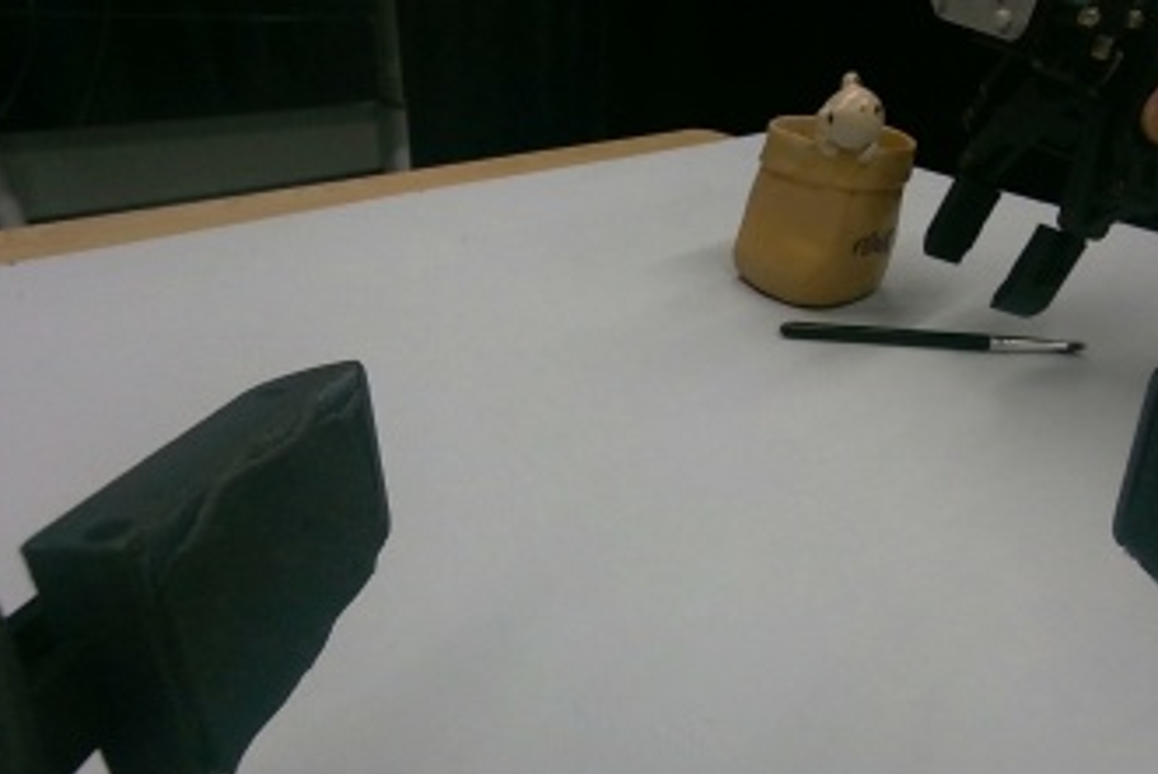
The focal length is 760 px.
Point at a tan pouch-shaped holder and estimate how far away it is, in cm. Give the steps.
Location: (827, 211)
Endpoints: (796, 307), (859, 84)
Size in the image = √((859 − 796)² + (307 − 84)²) = 232 px
True size ≈ 10.4 cm
Depth = focal length × true size ÷ size in the image = 760 × 10.4 ÷ 232 = 34.1 cm
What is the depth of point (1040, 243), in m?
0.325
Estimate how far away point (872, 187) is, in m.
0.355
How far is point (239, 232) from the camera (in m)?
0.377
